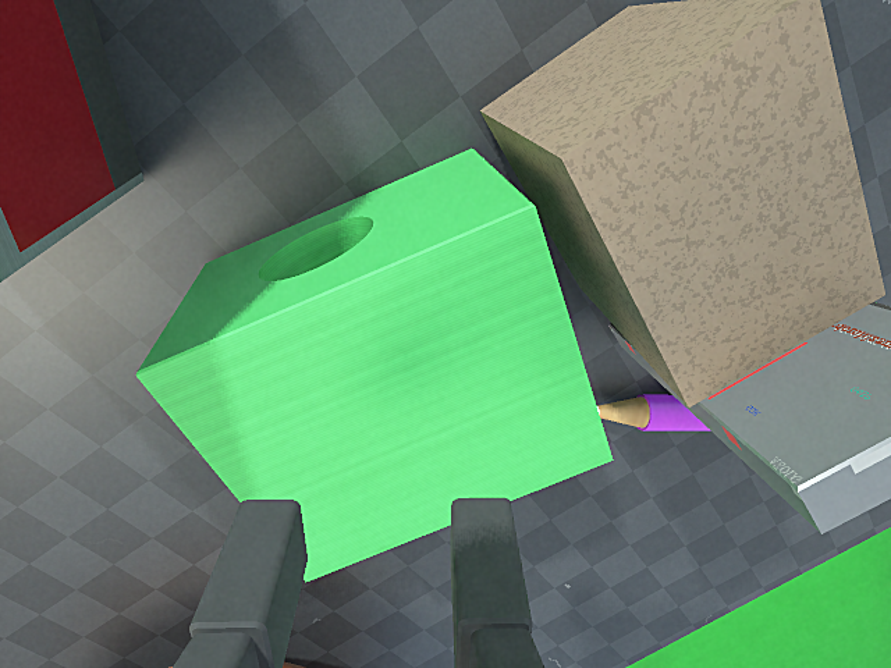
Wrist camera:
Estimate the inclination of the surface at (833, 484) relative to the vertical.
approx. 75°
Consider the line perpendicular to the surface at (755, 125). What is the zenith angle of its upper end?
approx. 0°
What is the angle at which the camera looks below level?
approx. 61°
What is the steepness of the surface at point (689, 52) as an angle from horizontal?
approx. 90°
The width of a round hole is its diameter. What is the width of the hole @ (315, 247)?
approx. 0.030 metres
